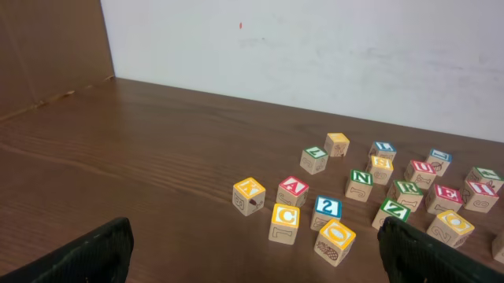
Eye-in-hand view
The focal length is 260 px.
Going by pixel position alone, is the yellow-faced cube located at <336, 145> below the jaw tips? No.
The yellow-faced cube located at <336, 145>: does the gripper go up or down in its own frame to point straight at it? It's down in the gripper's frame.
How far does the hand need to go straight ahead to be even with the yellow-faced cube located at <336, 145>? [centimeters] Still 31.6 cm.
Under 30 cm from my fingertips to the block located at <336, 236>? yes
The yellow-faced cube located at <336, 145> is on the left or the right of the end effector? Right for the yellow-faced cube located at <336, 145>.
